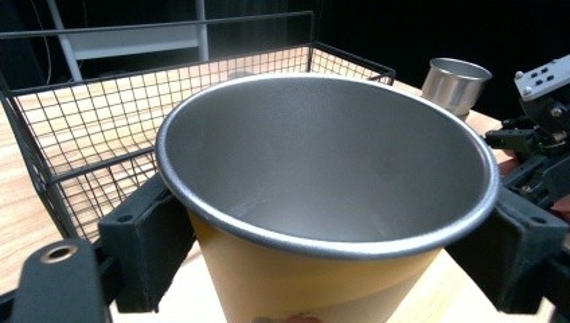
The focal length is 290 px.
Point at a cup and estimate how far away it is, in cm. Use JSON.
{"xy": [456, 78], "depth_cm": 35.9}
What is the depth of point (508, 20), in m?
0.88
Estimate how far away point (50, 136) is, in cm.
32.0
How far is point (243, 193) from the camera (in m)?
0.11
